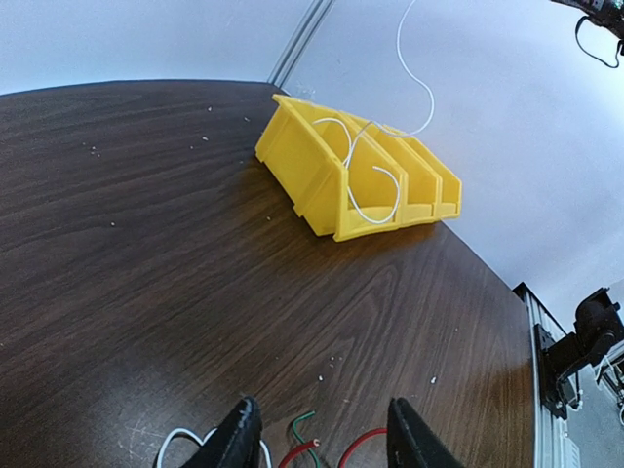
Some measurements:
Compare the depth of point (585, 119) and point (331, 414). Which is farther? point (585, 119)
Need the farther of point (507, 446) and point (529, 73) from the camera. point (529, 73)
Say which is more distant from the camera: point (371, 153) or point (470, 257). point (470, 257)
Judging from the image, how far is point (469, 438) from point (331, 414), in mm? about 151mm
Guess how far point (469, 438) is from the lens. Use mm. about 247mm
